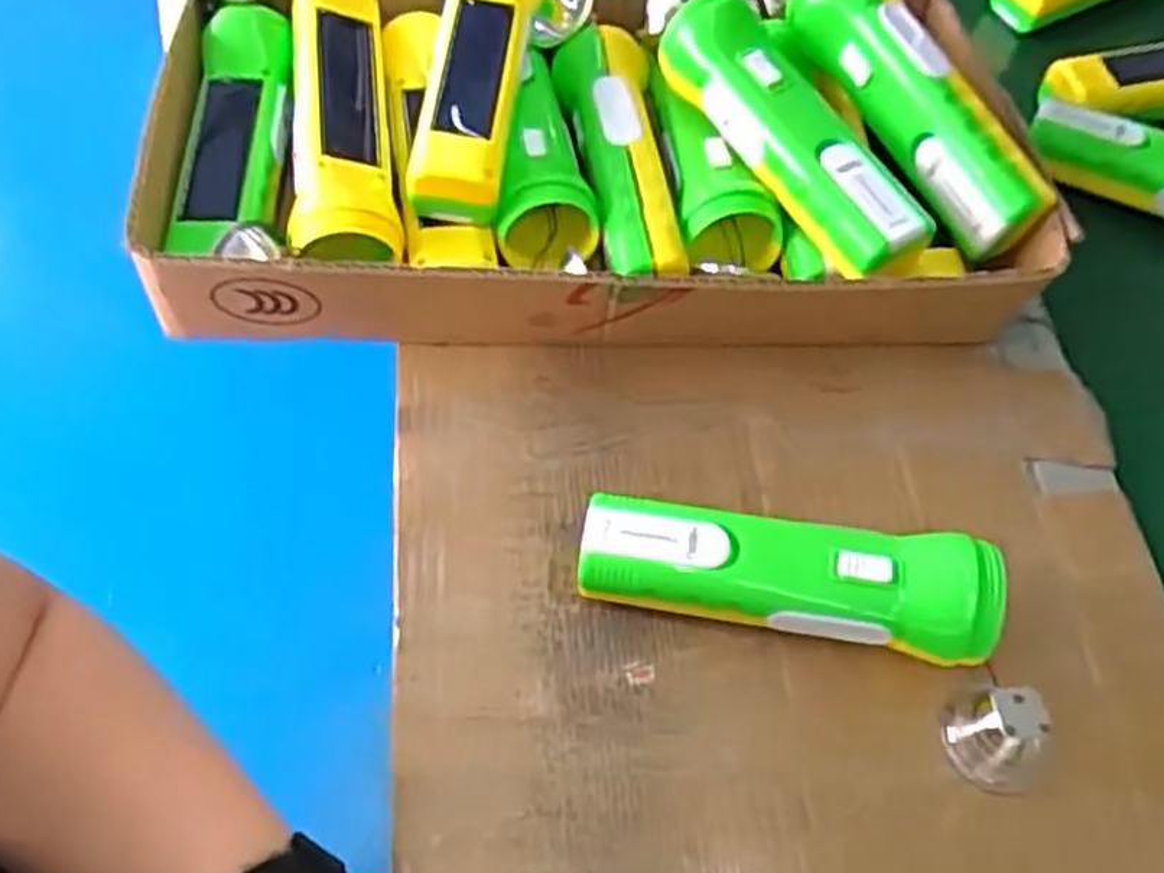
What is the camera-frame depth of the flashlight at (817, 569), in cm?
38.8
